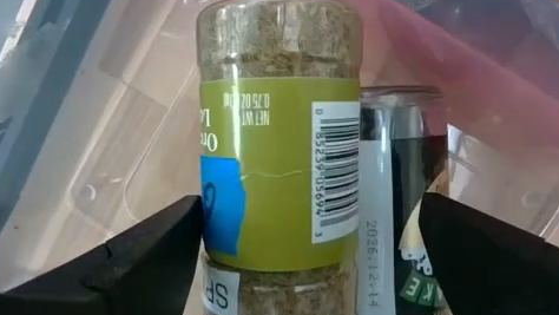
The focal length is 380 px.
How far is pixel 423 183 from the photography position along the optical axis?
11.0 cm

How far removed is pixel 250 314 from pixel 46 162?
0.16 m

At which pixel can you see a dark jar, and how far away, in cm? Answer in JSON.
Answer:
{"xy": [415, 210], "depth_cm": 11.0}

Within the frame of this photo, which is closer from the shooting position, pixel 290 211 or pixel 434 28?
pixel 290 211

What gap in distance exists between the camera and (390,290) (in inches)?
4.46

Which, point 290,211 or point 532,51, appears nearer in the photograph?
point 290,211

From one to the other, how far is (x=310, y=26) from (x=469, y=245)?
2.36 inches

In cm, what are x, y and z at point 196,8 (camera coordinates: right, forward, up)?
(-4.0, 18.0, 7.1)

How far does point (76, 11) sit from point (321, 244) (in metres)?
0.17

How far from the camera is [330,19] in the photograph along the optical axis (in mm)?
88

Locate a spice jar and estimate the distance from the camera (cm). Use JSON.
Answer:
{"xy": [277, 139], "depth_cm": 8.7}

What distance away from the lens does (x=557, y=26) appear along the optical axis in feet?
0.54

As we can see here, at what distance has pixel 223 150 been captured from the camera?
0.298 ft

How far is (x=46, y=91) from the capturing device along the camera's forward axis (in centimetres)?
19.3

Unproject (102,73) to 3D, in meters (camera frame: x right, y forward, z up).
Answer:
(-0.089, 0.189, 0.042)

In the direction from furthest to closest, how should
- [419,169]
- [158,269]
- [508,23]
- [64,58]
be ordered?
[64,58], [508,23], [419,169], [158,269]

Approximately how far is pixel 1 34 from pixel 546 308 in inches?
9.61

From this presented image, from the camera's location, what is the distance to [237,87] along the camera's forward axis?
87mm

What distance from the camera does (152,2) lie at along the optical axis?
0.597ft
